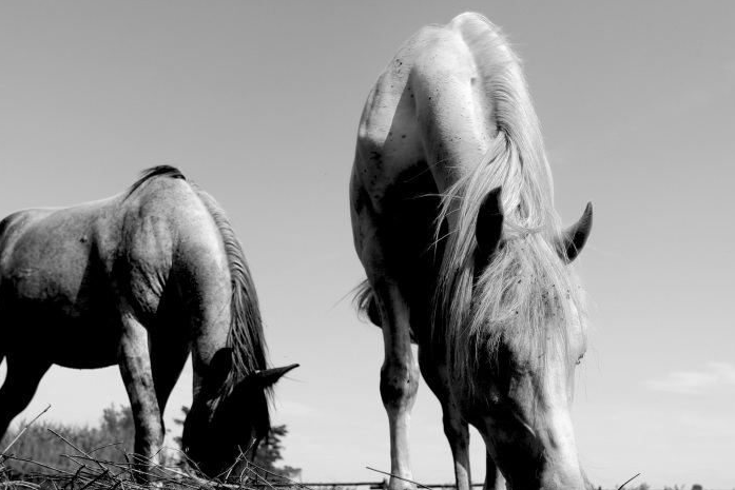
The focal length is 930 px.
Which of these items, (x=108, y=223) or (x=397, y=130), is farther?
(x=108, y=223)

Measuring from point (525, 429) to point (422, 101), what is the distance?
2.20m

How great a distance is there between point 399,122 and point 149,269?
2914 mm

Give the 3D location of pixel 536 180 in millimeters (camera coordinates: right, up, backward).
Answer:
(779, 297, -4243)

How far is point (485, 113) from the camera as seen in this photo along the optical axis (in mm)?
4820

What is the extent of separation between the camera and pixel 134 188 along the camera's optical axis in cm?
807

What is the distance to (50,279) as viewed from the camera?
8.25 metres

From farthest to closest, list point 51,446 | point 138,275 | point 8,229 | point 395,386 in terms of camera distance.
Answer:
point 51,446 → point 8,229 → point 138,275 → point 395,386

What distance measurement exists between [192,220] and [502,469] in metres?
4.49

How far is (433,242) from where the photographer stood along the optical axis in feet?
15.0

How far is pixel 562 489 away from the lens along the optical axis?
327 cm

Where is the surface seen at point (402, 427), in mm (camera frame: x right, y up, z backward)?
(183, -952, -4878)

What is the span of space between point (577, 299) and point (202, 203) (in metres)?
4.64

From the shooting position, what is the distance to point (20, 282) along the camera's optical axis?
337 inches

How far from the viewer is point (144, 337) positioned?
729 centimetres

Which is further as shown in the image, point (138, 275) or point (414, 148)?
point (138, 275)

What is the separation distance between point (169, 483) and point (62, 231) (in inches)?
193

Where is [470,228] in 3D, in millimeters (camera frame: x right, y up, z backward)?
(441, 73, -3932)

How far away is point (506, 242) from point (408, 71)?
7.21 ft

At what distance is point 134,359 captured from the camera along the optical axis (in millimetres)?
7062

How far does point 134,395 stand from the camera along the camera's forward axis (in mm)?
6892

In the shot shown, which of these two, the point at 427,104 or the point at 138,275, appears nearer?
the point at 427,104

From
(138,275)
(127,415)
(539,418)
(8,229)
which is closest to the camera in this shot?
(539,418)
